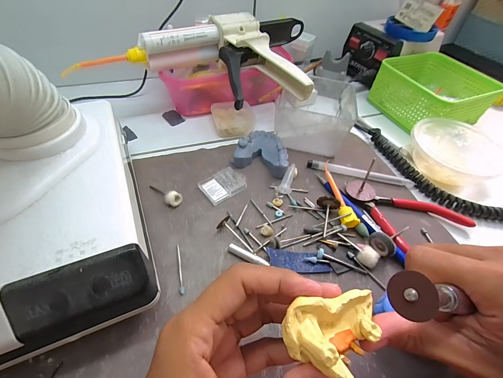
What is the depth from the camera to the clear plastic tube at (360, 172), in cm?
30.8
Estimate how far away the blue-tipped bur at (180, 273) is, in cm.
22.4
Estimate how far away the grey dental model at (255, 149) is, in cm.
31.1
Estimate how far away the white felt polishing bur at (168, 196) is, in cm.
27.3
